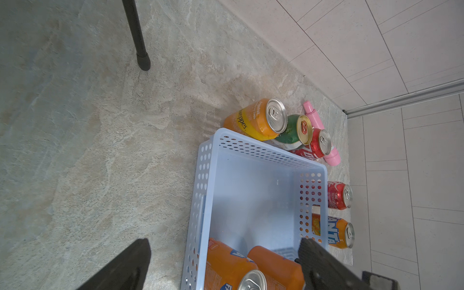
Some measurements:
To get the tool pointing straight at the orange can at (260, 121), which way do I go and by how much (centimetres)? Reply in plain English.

5.4 cm to the right and 1.4 cm up in the gripper's own frame.

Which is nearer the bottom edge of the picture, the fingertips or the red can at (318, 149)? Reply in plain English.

The fingertips are closer to the bottom edge than the red can at (318, 149).

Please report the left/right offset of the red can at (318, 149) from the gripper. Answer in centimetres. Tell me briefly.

From here, 19.5 cm to the right.

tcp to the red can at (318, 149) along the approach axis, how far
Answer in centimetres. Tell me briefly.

Still 24.2 cm.

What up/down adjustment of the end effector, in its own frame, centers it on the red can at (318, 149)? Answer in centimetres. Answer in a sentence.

The up/down move of the end effector in its own frame that lines it up with the red can at (318, 149) is 6.1 cm down.

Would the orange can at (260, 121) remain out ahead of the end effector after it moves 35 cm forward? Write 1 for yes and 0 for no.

0

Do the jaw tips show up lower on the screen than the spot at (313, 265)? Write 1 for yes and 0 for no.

0.

